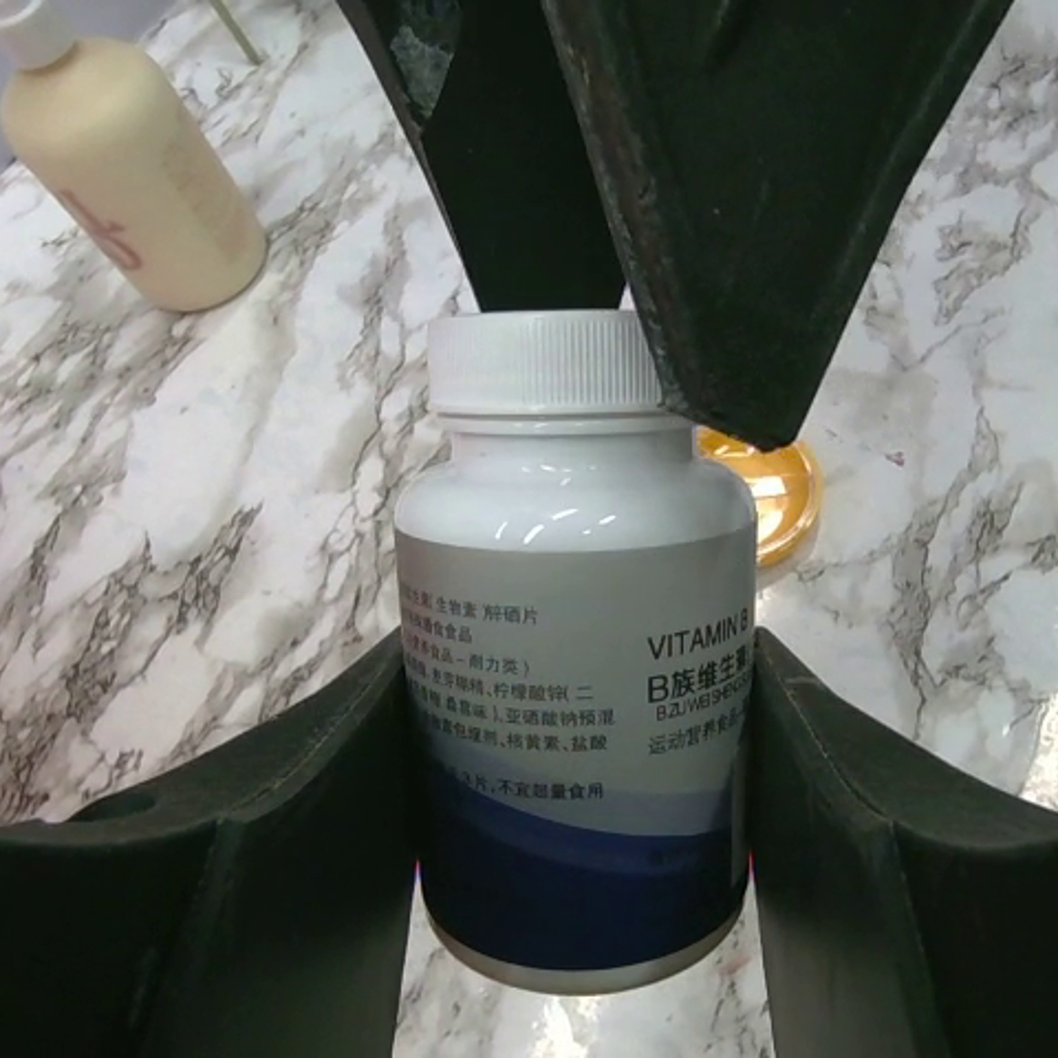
max dimension of the white pill bottle: 88 mm
width across the white pill bottle: 46 mm
